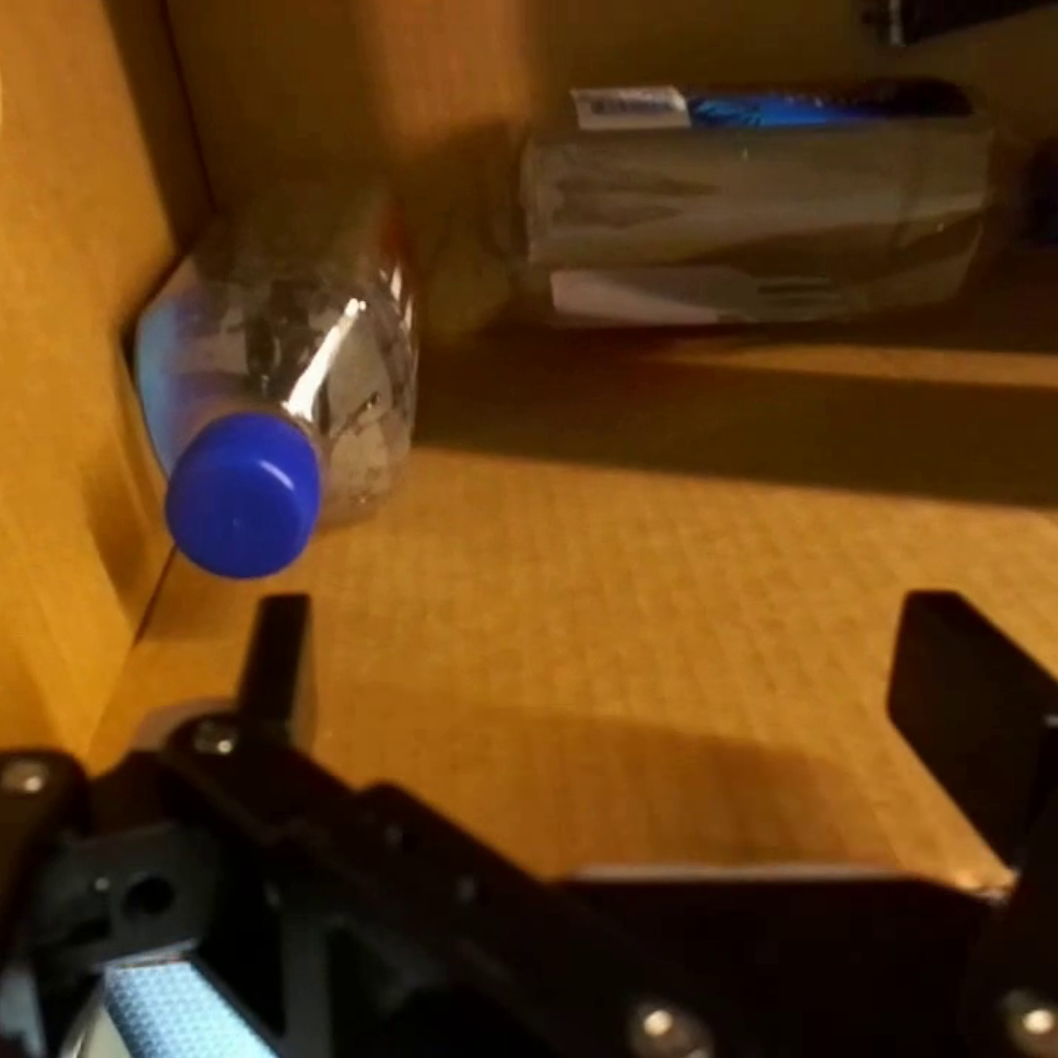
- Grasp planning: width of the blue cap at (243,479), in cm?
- I'd estimate 3.0 centimetres.
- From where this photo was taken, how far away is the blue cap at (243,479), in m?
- Roughly 0.207 metres.
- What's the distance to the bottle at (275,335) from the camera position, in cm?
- Depth: 23.5 centimetres.
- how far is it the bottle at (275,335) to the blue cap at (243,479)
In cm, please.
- They're about 4.3 centimetres apart.
